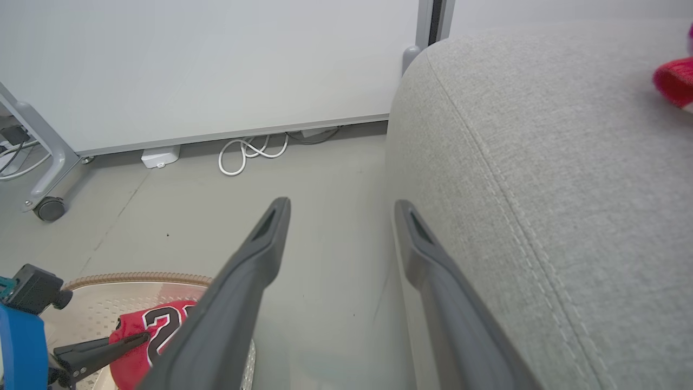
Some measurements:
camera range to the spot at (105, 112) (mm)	633
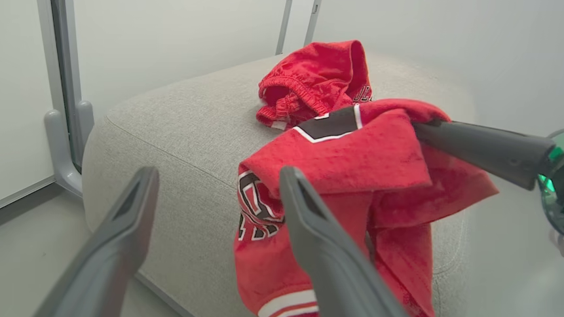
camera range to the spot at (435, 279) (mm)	319
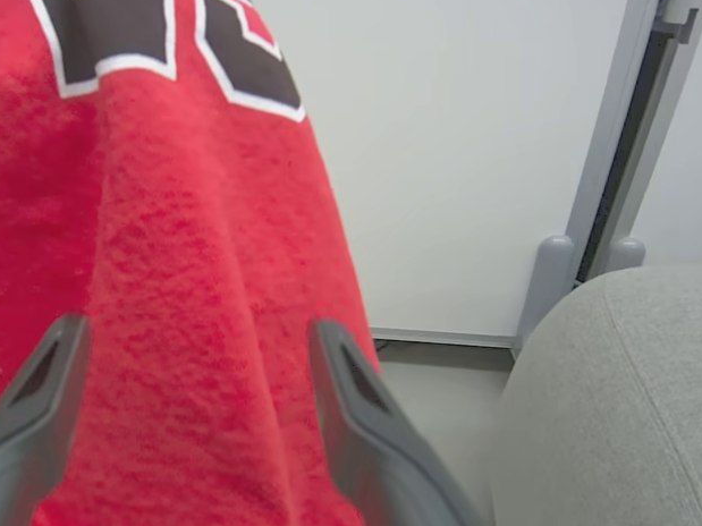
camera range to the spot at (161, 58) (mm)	107
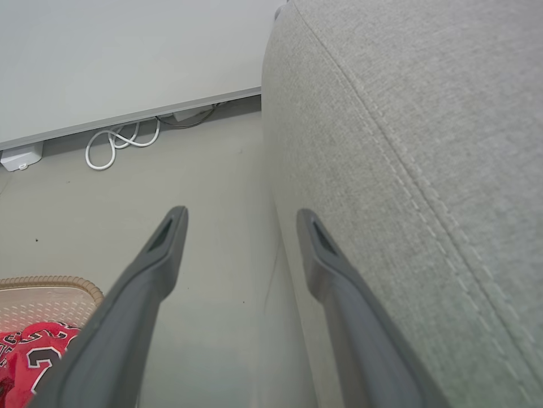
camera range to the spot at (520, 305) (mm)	85
